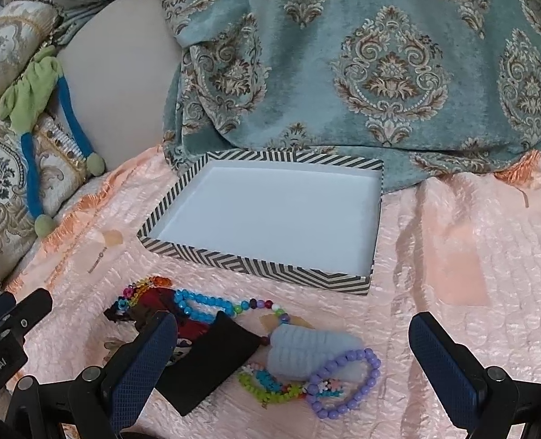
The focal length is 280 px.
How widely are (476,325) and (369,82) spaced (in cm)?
41.0

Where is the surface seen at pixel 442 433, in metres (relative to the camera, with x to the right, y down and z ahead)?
(0.140, 0.177, 0.142)

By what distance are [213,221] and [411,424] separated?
37.1cm

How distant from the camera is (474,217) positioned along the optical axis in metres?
0.312

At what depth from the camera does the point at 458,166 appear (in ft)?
1.224

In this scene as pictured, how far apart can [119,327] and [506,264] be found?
513 millimetres

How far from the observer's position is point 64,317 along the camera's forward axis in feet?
0.966

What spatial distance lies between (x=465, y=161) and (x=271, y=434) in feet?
1.608

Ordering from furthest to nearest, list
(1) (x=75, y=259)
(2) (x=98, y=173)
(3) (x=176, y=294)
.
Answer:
(2) (x=98, y=173)
(1) (x=75, y=259)
(3) (x=176, y=294)

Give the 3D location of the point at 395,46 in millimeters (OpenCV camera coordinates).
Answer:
(213, -311, 379)

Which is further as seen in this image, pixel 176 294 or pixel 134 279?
pixel 134 279

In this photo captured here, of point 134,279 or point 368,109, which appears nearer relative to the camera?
point 134,279

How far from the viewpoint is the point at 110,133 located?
0.697 metres

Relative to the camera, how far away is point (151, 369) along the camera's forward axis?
7.8 centimetres

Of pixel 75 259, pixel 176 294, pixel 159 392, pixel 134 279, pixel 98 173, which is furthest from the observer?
pixel 98 173

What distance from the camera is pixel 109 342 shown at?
25.4cm

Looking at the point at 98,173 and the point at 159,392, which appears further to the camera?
the point at 98,173

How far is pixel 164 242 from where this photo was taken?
13.87 inches

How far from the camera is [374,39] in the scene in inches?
15.22

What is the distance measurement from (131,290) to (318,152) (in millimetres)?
374

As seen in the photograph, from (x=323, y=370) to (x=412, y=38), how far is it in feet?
1.691

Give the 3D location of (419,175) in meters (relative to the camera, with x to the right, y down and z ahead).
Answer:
(0.236, -0.073, 0.389)

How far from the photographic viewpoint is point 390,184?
405 millimetres
